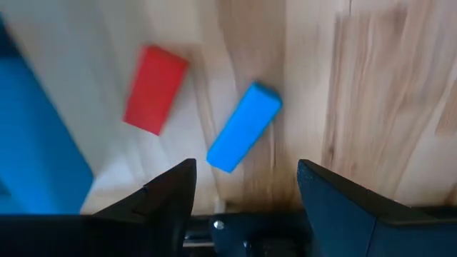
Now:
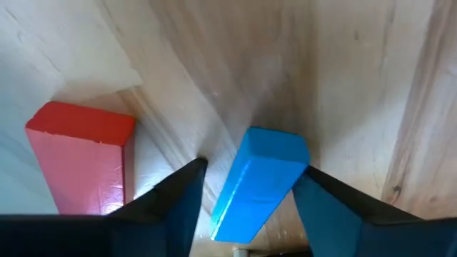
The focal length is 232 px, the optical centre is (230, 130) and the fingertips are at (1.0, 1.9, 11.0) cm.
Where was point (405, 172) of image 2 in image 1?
[334, 136]
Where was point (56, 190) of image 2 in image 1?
[135, 96]
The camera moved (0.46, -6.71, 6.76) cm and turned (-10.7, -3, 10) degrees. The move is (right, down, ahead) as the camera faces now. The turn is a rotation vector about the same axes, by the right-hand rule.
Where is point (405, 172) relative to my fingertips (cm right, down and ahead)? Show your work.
Match in image 1: (334, 136)
Lens distortion: small
Corrected for the turn = (334, 136) rotated by (10.7, 3, -10) degrees = (347, 72)
Disparity in y = 72 - 172 = -100 px
Pixels from centre = 72 - 130 = -58 px
Depth = (focal length * move down - pixels from centre * move ahead) / disparity = (232 * (-6.71) - (-58) * 6.76) / (-100) = (-1556.72 - (-392.08)) / (-100) = -1164.64 / (-100) = 11.6 cm
Right of the camera ~ 8.9 cm
Down from the camera ~ 2.1 cm
From the fingertips = (right, down, depth) - fingertips = (8.9, 2.1, 11.6) - (1.0, 1.9, 11.0) = (7.9, 0.2, 0.6) cm
Between the fingers? no
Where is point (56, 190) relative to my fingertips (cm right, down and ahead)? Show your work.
Match in image 1: (135, 96)
Lens distortion: small
Corrected for the turn = (135, 96) rotated by (10.7, 3, -10) degrees = (137, 68)
Disparity in y = 68 - 190 = -122 px
Pixels from centre = 68 - 130 = -62 px
Depth = (focal length * move down - pixels from centre * move ahead) / disparity = (232 * (-6.71) - (-62) * 6.76) / (-122) = (-1556.72 - (-419.12)) / (-122) = -1137.6 / (-122) = 9.3 cm
Right of the camera = (x - centre x) * depth / focal length = (56 - 230) * 9.3 / 232 = -7.0 cm
Down from the camera = (y - centre y) * depth / focal length = (190 - 130) * 9.3 / 232 = 2.4 cm
From the fingertips = (right, down, depth) - fingertips = (-7.0, 2.4, 9.3) - (1.0, 1.9, 11.0) = (-8.0, 0.5, -1.7) cm
Between the fingers? no
